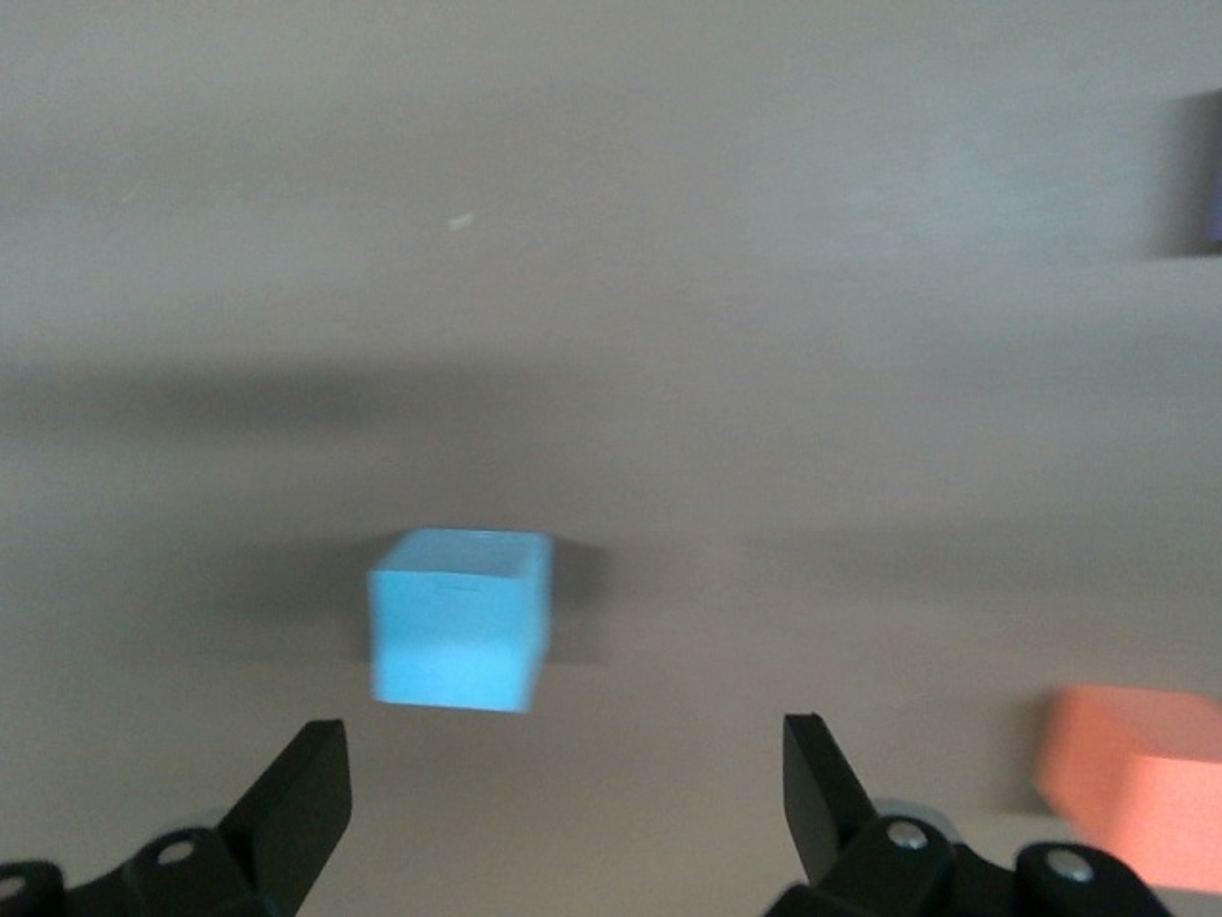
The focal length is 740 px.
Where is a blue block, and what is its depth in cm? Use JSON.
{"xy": [461, 597], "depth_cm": 29.4}
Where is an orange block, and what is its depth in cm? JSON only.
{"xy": [1131, 763], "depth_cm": 30.4}
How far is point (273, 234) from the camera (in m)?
0.322
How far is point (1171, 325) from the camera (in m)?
0.311
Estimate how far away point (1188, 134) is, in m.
0.294
